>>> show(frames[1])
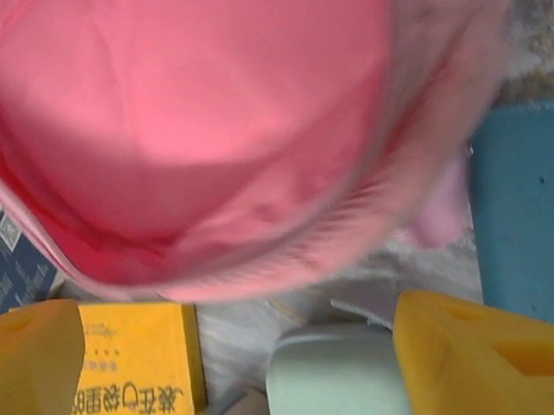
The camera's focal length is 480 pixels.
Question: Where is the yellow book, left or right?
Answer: left

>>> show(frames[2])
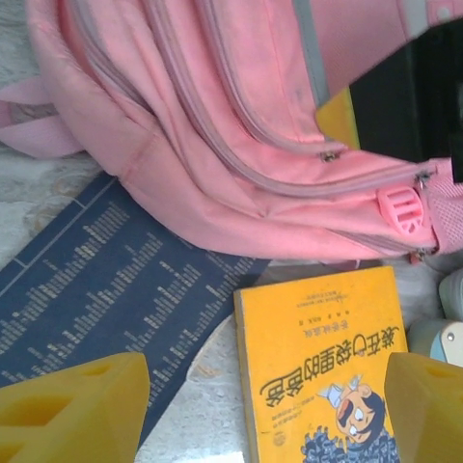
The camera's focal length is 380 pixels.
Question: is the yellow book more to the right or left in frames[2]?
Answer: right

